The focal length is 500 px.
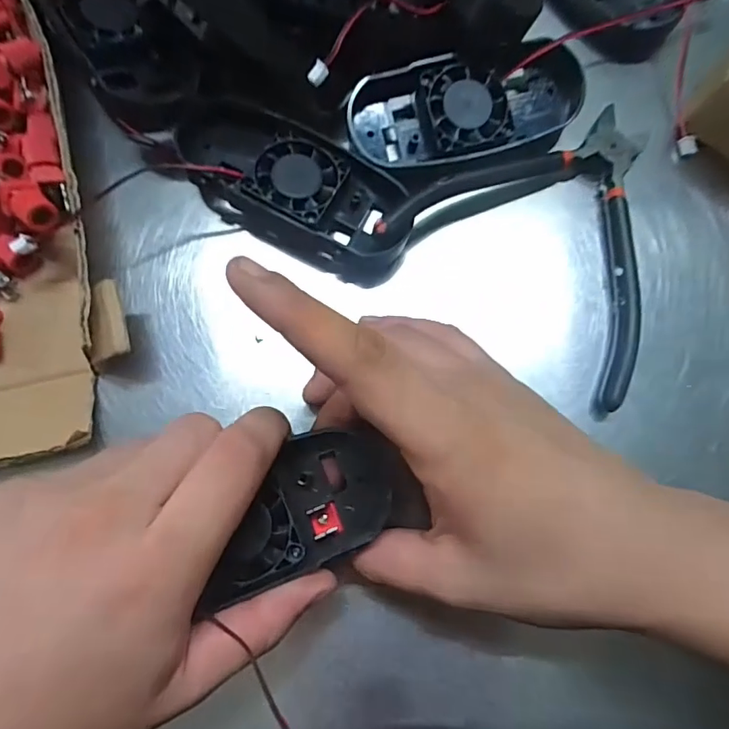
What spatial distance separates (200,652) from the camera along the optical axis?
0.551 ft

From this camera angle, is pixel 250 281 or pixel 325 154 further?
pixel 325 154

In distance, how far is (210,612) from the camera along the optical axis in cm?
17.6

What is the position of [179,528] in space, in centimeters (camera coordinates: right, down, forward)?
(-5.7, 5.1, 15.4)

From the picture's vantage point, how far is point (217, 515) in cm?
15.7

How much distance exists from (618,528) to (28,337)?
0.264 m

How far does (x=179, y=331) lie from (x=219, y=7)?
0.494ft

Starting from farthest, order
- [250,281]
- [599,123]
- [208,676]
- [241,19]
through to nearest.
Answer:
[599,123]
[241,19]
[208,676]
[250,281]

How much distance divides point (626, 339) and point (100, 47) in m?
0.271

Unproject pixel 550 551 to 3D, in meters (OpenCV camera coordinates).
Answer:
(0.058, 0.058, 0.154)

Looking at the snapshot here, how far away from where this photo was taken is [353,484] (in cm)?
19.5

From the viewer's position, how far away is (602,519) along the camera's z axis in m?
0.158

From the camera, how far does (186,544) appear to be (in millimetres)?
153

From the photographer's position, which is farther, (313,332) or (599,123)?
(599,123)

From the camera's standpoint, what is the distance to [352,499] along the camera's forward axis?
0.194 metres

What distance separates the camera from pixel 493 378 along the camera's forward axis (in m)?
0.192

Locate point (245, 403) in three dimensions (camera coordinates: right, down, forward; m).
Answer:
(-0.068, 0.023, 0.283)

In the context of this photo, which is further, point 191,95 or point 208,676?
point 191,95

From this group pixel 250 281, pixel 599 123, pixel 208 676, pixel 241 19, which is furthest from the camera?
pixel 599 123

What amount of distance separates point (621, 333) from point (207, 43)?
23.2cm

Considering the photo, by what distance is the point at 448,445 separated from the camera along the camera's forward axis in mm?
148

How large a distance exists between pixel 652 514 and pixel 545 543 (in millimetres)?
41

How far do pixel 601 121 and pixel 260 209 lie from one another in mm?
175
